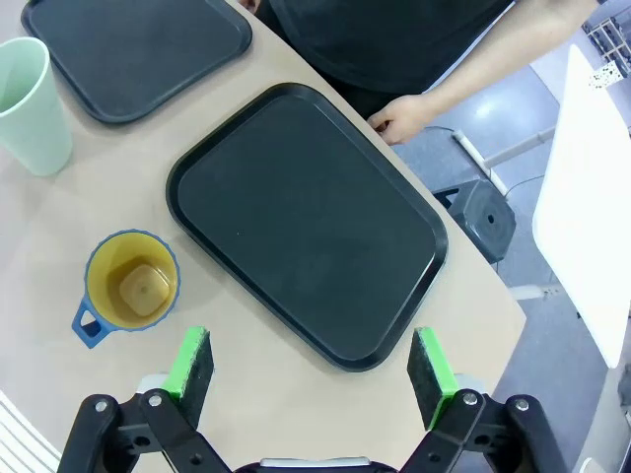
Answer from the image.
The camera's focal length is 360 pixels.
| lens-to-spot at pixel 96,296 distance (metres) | 0.250 |
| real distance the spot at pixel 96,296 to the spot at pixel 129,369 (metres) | 0.123 |
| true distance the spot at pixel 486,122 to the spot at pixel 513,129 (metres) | 0.292 |
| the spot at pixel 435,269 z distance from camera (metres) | 0.491 |
